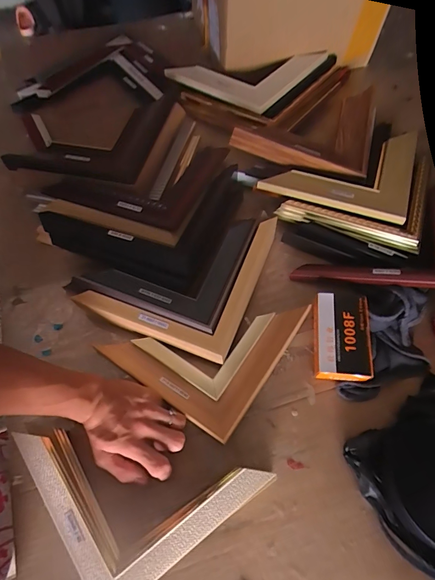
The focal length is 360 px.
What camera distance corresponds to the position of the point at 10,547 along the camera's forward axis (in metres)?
0.466

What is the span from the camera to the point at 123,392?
41.7 cm

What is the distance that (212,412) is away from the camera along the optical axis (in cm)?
41.7

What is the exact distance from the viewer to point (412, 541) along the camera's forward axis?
1.154 ft

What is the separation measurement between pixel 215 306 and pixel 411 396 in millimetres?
261

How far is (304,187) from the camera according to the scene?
1.663ft

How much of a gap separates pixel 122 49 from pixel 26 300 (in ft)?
1.639

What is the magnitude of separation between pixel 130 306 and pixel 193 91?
374 millimetres

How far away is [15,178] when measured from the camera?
1.802 ft

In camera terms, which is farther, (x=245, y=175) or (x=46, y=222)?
(x=245, y=175)

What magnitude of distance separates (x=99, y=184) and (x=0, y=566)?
500mm

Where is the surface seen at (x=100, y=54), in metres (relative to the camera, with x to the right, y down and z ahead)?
(-0.208, -0.418, 0.637)

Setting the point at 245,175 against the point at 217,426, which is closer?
the point at 217,426

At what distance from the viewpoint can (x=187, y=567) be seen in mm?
374

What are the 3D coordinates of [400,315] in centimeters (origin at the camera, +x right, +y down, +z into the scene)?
(22.4, 3.1, 43.9)

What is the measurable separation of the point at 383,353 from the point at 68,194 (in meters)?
0.456

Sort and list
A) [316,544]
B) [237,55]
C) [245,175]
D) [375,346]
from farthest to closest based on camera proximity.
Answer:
1. [237,55]
2. [245,175]
3. [375,346]
4. [316,544]

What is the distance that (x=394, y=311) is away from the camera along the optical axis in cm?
43.8

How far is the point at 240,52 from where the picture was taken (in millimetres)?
605

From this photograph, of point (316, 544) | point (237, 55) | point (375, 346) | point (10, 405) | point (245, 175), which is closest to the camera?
point (10, 405)

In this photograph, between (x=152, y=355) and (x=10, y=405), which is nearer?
(x=10, y=405)

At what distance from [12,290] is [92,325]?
0.445 feet

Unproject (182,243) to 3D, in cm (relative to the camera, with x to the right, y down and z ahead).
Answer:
(-4.5, -5.9, 45.6)
